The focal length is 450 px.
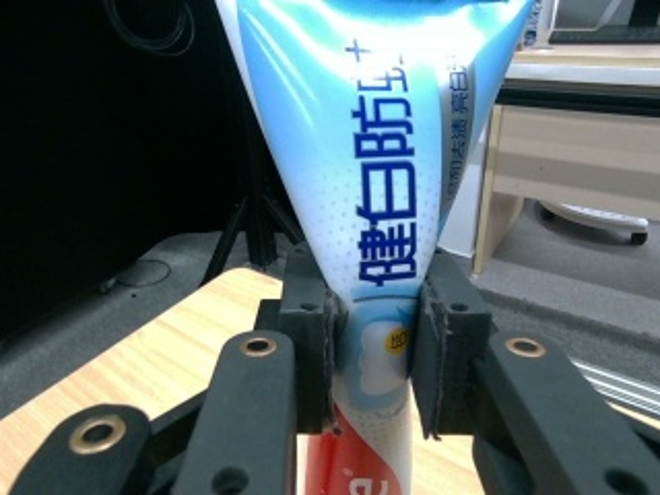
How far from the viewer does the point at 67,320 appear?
1505 millimetres

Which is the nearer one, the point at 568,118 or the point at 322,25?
the point at 322,25

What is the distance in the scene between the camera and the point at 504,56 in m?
0.077

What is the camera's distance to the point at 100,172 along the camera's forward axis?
1.377 m

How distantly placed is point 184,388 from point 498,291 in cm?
124.2

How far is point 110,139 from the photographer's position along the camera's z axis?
4.490 ft

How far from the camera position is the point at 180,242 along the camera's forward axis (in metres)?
1.924

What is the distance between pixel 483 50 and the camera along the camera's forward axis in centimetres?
7.5

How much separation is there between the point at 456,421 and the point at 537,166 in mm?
1387

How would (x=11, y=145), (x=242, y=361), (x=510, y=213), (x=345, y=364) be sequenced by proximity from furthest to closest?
(x=510, y=213), (x=11, y=145), (x=345, y=364), (x=242, y=361)

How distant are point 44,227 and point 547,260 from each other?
5.366 feet

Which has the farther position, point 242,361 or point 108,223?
point 108,223

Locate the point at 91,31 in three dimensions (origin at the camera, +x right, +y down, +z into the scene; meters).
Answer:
(-0.660, -0.598, 1.225)

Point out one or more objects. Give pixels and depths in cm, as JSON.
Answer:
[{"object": "toothpaste tube", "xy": [384, 186], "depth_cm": 7.7}]

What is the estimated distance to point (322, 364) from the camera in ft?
0.254

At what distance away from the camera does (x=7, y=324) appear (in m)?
1.287

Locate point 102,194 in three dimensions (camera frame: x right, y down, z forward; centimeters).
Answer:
(-72.4, -16.7, 141.1)
